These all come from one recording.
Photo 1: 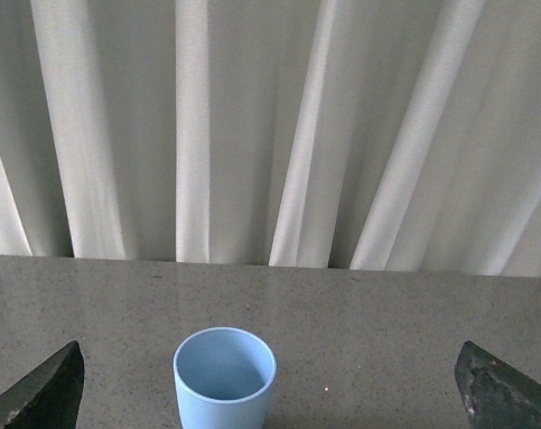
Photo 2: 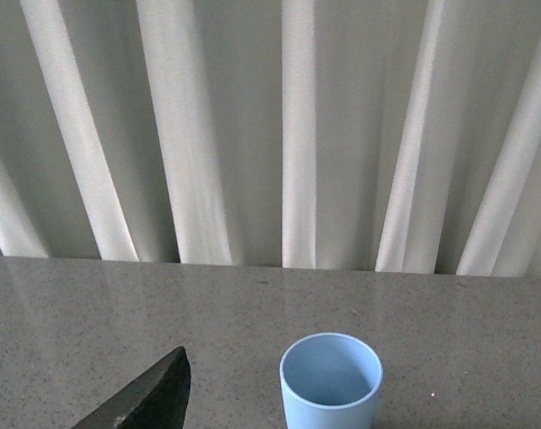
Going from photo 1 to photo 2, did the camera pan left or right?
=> left
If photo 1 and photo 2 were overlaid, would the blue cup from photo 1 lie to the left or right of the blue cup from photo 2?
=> left
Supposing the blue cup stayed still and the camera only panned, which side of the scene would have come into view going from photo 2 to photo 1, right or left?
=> right
